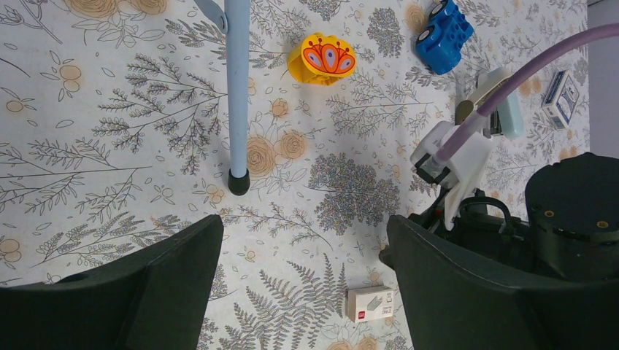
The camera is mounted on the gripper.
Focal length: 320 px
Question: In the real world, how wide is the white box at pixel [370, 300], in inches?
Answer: About 1.3 in across.

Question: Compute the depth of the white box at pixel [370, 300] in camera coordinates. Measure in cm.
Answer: 34.6 cm, roughly.

